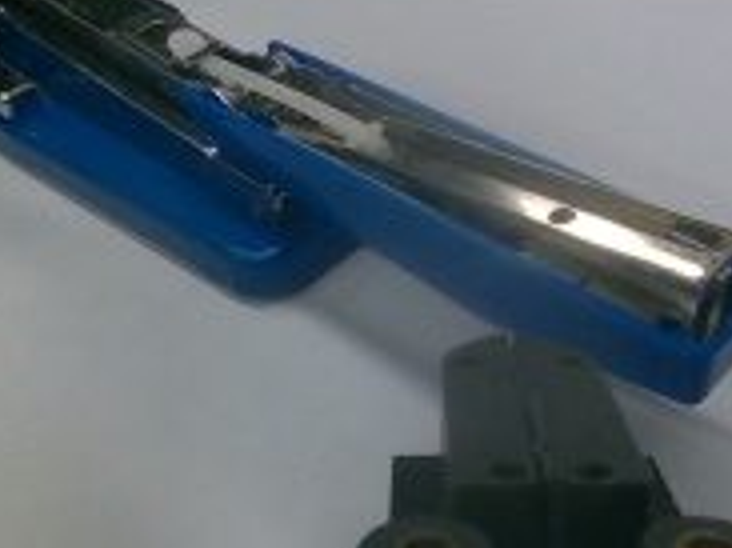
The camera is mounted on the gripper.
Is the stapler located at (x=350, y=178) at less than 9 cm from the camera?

Nope.

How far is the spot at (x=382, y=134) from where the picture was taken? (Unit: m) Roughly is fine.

0.16 m.

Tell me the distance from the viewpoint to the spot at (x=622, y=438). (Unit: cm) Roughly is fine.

8 cm.

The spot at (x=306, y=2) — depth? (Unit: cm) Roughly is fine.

27 cm.

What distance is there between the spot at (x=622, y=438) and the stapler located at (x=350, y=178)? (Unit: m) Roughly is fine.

0.08 m.

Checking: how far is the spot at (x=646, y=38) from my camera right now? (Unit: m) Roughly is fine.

0.24 m.

